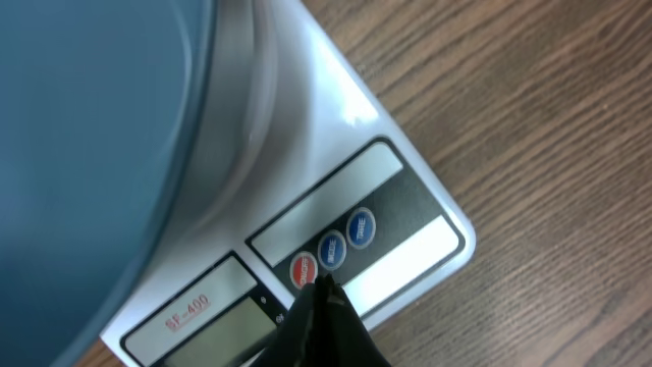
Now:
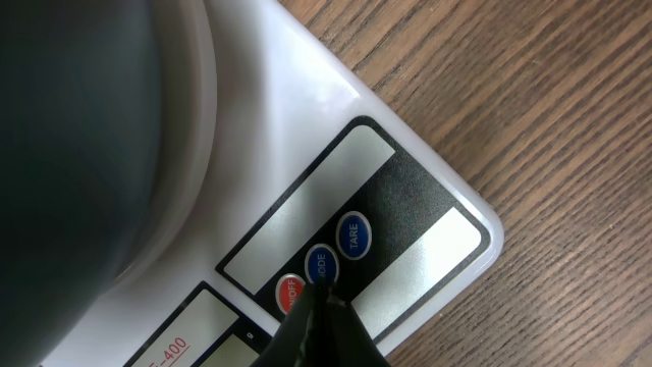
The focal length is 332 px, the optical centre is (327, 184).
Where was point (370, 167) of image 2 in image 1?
[381, 176]
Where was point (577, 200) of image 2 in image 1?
[534, 224]
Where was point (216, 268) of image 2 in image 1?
[245, 240]
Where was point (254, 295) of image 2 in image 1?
[272, 267]
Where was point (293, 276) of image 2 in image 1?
[308, 255]
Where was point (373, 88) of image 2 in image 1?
[391, 113]
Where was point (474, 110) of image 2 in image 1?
[465, 143]
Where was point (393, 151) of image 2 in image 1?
[401, 166]
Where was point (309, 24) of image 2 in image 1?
[347, 55]
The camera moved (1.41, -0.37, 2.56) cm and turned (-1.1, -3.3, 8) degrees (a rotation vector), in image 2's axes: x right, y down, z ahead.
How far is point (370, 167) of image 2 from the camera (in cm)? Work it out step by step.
Match in image 1: (381, 176)
Lens distortion: small
Corrected for the turn = (381, 176) rotated by (1.1, 3.3, -8) degrees = (399, 161)
Shift in x = 399 - 370 = 29 px
Pixels from centre = 399 - 327 = 72 px
Depth = (focal length * move right - pixels from centre * move ahead) / shift = (332 * 1.41 - 72 * 2.56) / 29 = (468.12 - 184.32) / 29 = 283.8 / 29 = 9.8 cm
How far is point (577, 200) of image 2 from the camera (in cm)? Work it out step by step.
Match in image 1: (534, 224)
Lens distortion: small
Corrected for the turn = (534, 224) rotated by (1.1, 3.3, -8) degrees = (565, 187)
Shift in y = 187 - 200 = -13 px
Pixels from centre = 187 - 184 = 3 px
Depth = (focal length * move down - pixels from centre * move ahead) / shift = (332 * (-0.37) - 3 * 2.56) / (-13) = (-122.84 - 7.68) / (-13) = -130.52 / (-13) = 10.0 cm
